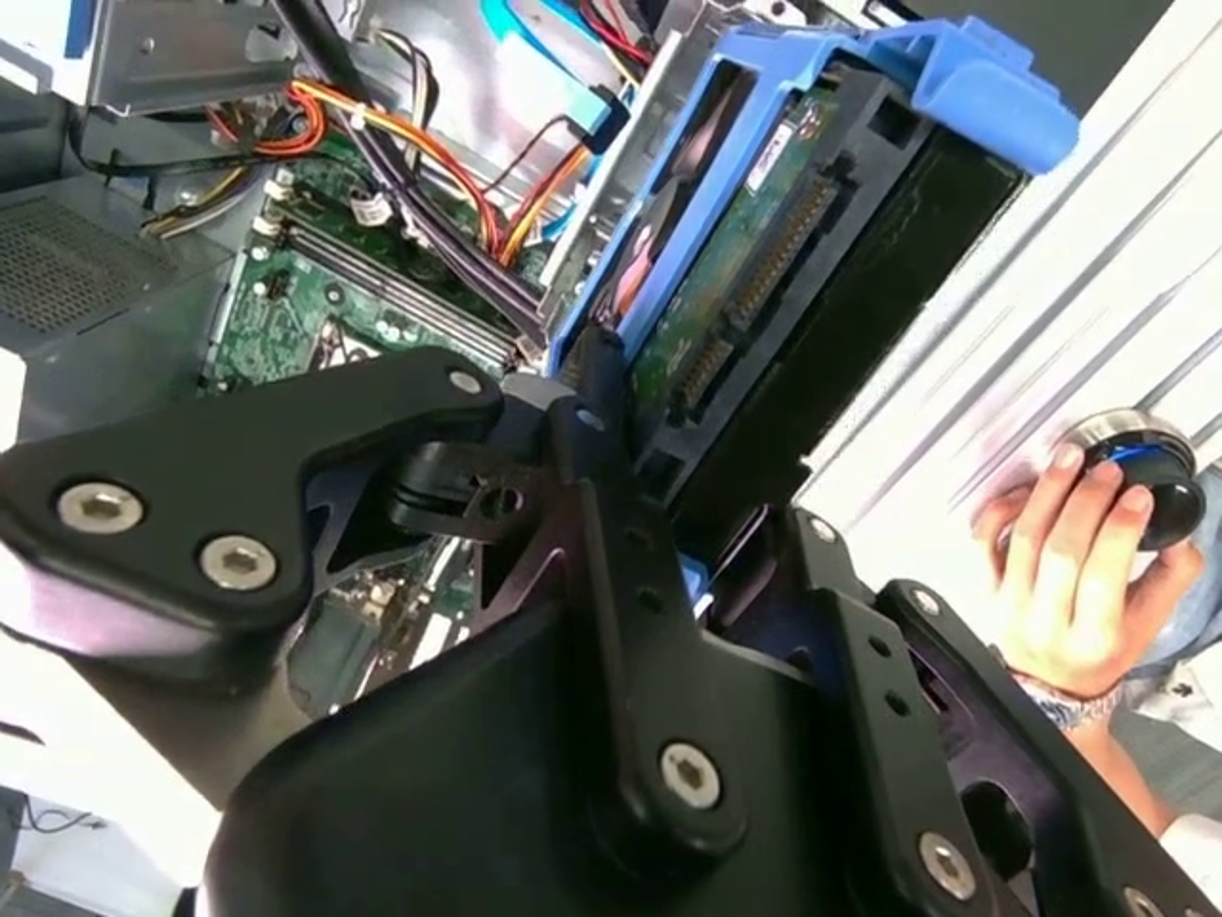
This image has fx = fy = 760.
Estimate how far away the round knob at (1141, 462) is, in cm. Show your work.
Actual size: about 7.4 cm
Opposite edges: (1105, 411), (1191, 533)
Size in the image = sqrt((1191 - 1105)^2 + (533 - 411)^2) = 149 px
Depth = focal length * actual size / size in the image = 760 * 7.4 / 149 = 37.7 cm
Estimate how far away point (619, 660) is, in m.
0.07
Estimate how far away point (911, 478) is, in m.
0.45
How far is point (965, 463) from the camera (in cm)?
43.8
